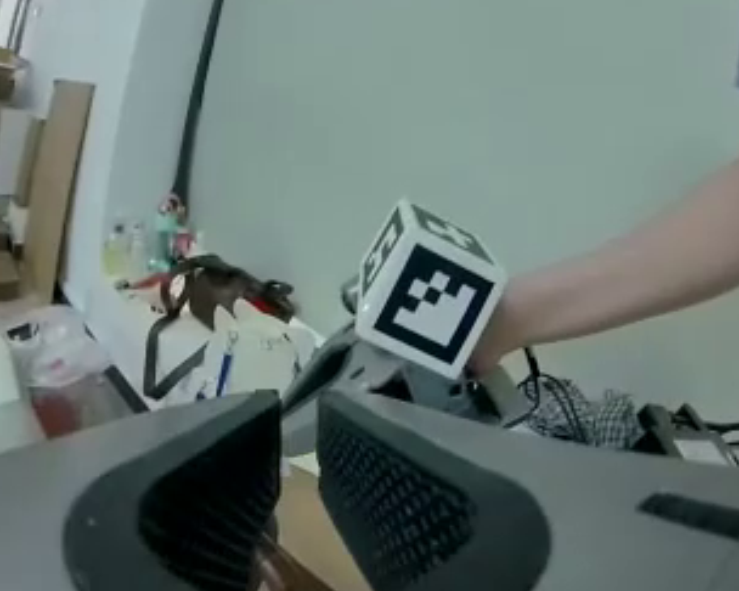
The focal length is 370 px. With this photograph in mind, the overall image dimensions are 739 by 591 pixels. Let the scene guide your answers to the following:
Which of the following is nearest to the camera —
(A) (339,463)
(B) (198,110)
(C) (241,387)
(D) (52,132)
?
(A) (339,463)

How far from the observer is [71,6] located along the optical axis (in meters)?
0.99

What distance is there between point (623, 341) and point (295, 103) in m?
0.87

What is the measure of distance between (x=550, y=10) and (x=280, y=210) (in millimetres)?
758

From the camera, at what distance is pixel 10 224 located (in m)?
1.33

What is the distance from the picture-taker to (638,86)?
0.50m

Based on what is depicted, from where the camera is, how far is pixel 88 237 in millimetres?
1033

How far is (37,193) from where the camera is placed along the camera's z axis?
4.000ft

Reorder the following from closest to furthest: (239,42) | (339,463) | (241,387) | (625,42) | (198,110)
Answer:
(339,463), (625,42), (241,387), (239,42), (198,110)

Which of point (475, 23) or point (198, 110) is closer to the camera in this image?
point (475, 23)

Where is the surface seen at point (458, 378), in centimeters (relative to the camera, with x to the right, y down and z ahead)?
(5.2, 4.9, 22.1)

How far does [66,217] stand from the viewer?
3.626ft

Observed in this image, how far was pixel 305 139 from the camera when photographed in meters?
0.84

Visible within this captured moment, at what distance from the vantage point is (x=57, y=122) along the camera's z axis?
109.0 centimetres

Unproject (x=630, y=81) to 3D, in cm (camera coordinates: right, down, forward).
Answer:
(45.9, -32.9, 50.3)

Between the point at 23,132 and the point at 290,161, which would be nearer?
the point at 290,161

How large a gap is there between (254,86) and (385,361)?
0.96 meters

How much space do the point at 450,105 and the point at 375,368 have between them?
618mm

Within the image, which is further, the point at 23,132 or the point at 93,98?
the point at 23,132

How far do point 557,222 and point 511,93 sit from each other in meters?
0.25

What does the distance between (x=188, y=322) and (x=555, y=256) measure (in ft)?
2.92

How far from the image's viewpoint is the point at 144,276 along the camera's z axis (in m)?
1.01

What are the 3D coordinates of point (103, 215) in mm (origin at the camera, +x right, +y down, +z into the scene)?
(-833, -222, 950)
